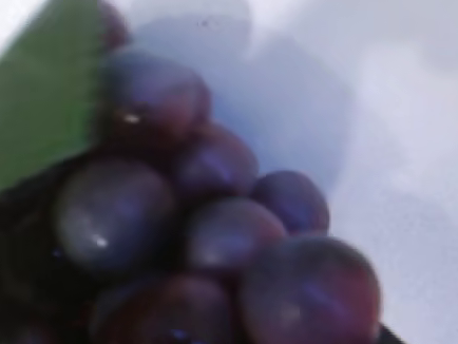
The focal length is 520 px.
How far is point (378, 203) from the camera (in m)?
0.126
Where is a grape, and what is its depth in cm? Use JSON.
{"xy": [310, 290], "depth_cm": 7.3}
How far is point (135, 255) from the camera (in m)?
0.081
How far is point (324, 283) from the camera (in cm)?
7.3
